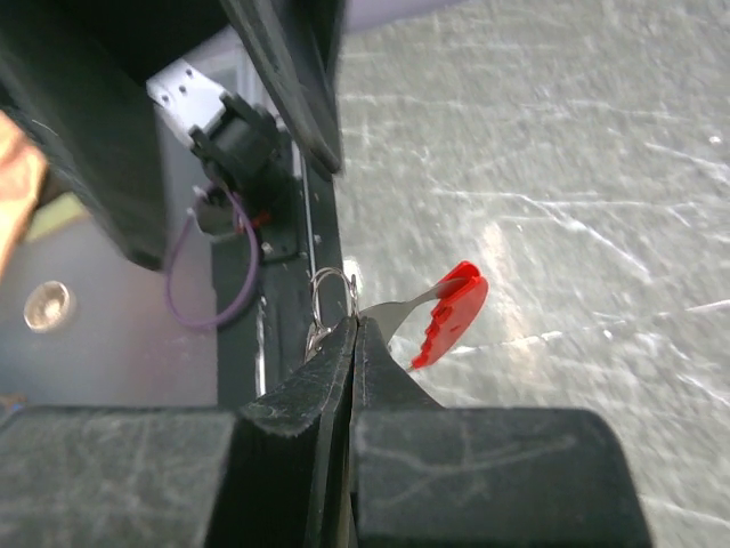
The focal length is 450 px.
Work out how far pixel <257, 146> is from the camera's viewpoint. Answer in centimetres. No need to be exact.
Depth: 47 cm.
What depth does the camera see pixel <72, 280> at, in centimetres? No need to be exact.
Approximately 60 cm.
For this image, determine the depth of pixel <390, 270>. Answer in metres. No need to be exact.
It's about 0.51 m away.
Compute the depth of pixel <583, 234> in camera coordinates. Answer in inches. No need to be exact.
Looks like 19 in.
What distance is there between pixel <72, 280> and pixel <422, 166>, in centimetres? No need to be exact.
The distance is about 49 cm.
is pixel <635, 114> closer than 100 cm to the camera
yes
